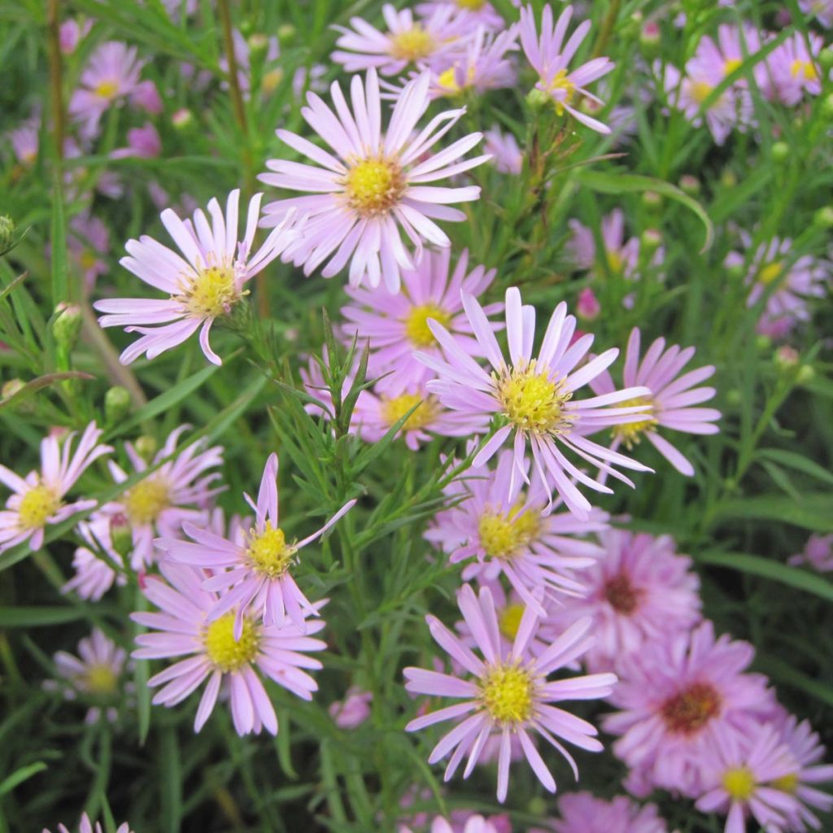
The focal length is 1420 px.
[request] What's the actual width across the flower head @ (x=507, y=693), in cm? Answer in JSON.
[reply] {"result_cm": 2.8}
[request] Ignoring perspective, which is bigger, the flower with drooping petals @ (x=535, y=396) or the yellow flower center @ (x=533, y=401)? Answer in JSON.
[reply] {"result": "flower with drooping petals"}
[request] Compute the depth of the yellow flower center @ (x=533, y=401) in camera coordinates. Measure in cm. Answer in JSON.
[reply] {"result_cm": 18.9}
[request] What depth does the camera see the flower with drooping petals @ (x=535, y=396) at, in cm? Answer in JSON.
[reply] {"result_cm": 18.9}
